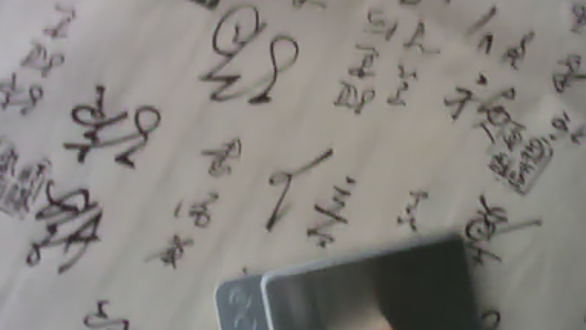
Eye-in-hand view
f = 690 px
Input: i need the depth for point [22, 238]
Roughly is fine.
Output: 35 centimetres.
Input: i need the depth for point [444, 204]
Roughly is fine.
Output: 35 centimetres.
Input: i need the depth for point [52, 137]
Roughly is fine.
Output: 35 centimetres.
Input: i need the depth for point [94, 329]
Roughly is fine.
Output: 35 centimetres.
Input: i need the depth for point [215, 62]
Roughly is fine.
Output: 35 centimetres.
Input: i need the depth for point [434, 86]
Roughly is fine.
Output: 35 centimetres.
